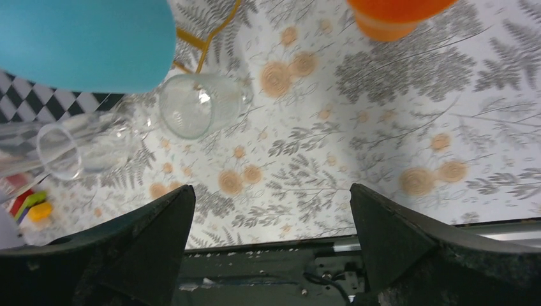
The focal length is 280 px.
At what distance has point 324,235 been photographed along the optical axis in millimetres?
405

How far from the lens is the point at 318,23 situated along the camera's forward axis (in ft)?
1.070

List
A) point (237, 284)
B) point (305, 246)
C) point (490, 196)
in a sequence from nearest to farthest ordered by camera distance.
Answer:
point (490, 196)
point (305, 246)
point (237, 284)

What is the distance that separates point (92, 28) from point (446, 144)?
0.351m

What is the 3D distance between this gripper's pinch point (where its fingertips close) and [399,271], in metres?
0.075

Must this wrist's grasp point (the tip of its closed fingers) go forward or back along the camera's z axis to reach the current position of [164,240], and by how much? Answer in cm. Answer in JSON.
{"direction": "back", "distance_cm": 4.1}

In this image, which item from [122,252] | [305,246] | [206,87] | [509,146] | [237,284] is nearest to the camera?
[122,252]

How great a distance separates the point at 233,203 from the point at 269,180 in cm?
7.6

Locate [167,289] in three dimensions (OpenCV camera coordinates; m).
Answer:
(-0.043, 0.054, 0.112)

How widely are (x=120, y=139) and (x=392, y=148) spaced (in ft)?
1.057

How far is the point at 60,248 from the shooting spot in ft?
0.218

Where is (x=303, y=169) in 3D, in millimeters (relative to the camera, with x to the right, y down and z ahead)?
(43, 18, 385)

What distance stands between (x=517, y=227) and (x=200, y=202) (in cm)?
43.3

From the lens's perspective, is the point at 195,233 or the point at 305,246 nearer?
the point at 305,246

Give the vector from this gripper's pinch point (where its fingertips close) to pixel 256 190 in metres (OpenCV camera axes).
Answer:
(-0.024, 0.033, 0.270)

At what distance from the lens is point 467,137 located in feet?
1.019

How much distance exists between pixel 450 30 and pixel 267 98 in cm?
21.9

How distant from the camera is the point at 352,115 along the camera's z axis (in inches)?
13.55

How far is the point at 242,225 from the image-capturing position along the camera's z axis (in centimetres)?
44.7

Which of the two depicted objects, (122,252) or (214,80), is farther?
(214,80)

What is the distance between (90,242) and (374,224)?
100 mm

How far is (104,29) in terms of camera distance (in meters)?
0.157

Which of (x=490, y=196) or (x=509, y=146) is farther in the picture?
(x=490, y=196)

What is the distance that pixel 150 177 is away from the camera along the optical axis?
1.577 feet

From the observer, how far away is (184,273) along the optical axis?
52.1 cm

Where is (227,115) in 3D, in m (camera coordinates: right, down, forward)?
(-0.051, -0.046, 0.309)

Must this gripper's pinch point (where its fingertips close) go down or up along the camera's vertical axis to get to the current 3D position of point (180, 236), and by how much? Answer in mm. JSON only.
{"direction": "down", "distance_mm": 19}
